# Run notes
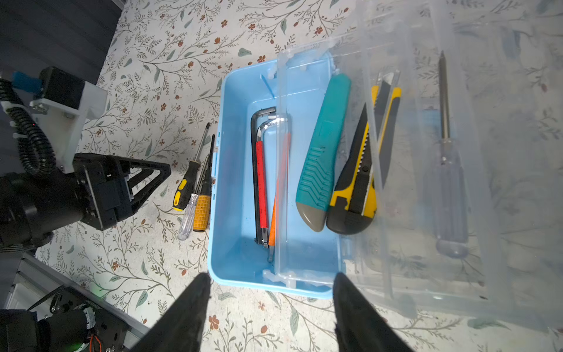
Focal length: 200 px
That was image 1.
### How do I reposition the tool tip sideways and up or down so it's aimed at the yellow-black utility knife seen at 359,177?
Right by 8.2 centimetres and up by 0.3 centimetres.

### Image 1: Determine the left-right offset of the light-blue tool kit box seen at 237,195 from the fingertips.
Left by 4.8 centimetres.

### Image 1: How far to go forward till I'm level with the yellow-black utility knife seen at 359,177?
Around 9.6 centimetres.

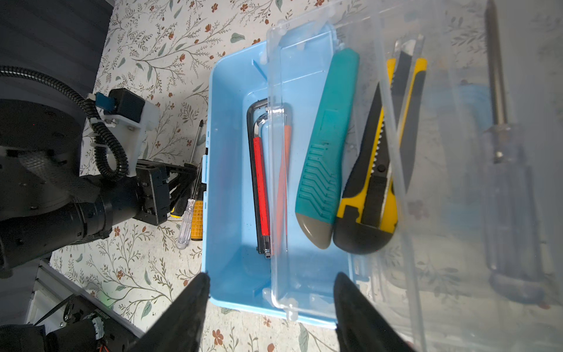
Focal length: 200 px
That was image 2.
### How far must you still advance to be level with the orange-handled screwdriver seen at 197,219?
Around 16.9 centimetres.

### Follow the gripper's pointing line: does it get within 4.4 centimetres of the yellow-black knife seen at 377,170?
No.

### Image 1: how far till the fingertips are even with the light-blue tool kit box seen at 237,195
Around 19.2 centimetres.

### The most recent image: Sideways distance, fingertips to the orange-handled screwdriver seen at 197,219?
Left by 10.5 centimetres.

